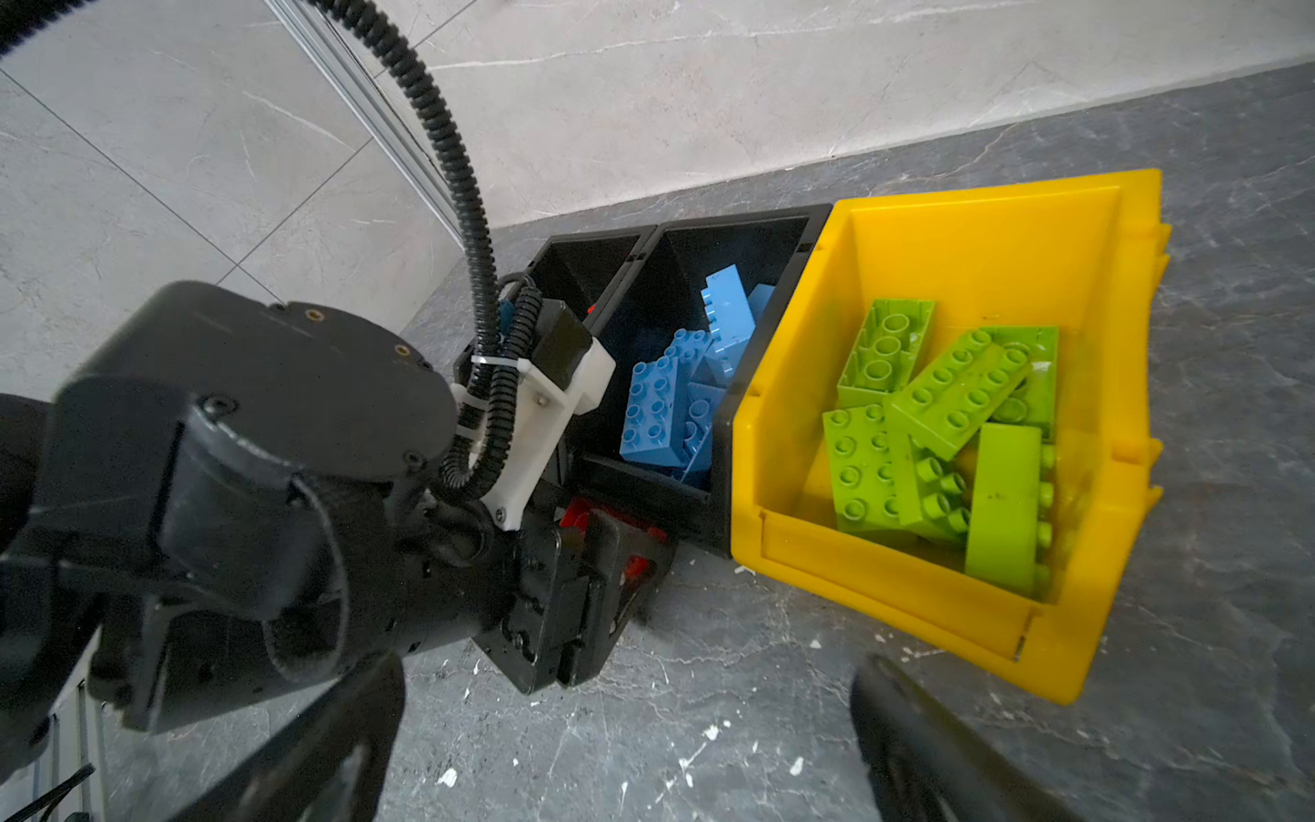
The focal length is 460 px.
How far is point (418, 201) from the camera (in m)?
0.763
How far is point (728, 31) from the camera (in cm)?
40.9
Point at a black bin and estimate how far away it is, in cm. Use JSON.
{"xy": [650, 303], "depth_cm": 31.9}
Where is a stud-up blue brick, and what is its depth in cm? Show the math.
Position in the image: (655, 412)
Edges: (627, 411), (686, 411)
Size in the image = 686 - 627 = 59 px
True size: about 3.6 cm
Distance from the camera = focal length * true size / size in the image = 460 * 3.6 / 59 = 28.1 cm
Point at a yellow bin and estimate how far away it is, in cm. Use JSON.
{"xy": [1038, 252], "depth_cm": 21.2}
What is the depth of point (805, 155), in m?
0.454
